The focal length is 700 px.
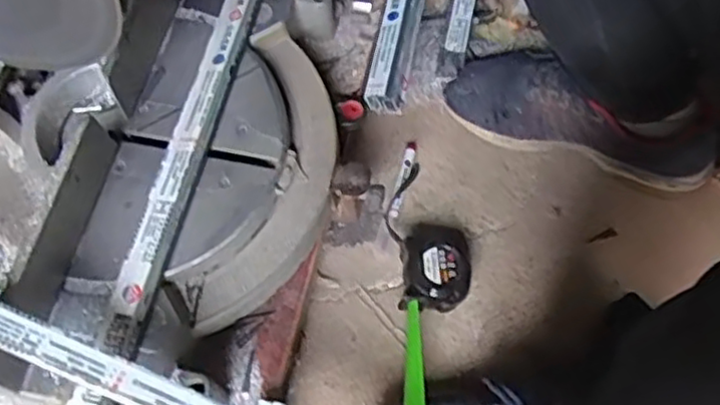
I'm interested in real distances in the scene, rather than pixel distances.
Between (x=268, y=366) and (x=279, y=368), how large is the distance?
1.0 cm

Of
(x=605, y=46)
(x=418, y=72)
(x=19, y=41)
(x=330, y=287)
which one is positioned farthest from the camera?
(x=418, y=72)

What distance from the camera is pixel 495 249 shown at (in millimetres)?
722

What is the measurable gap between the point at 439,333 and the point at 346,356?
9.3 centimetres

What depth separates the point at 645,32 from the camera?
0.608 metres

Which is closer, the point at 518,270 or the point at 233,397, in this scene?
the point at 233,397

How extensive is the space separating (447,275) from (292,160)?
0.597 ft

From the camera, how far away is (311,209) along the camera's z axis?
2.098 feet

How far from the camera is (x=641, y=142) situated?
2.237 ft

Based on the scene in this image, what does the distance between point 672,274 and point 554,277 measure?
0.125 meters

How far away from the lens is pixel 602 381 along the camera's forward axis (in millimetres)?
224

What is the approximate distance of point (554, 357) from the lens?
2.200 feet

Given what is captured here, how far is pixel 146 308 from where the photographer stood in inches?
22.18

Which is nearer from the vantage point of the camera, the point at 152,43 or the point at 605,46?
the point at 605,46

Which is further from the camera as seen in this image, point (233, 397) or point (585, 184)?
point (585, 184)

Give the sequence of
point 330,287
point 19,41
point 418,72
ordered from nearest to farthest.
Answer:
1. point 19,41
2. point 330,287
3. point 418,72

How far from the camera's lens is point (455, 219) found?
0.735 metres

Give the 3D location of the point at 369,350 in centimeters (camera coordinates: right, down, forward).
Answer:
(0.9, 14.2, 67.3)

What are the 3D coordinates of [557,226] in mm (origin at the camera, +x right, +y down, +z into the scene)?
(206, 25, 732)

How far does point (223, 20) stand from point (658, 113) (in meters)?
0.426

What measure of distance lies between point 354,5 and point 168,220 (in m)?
0.359

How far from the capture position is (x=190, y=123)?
0.624m

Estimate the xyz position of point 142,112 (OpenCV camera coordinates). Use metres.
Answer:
(-0.204, -0.084, 0.658)
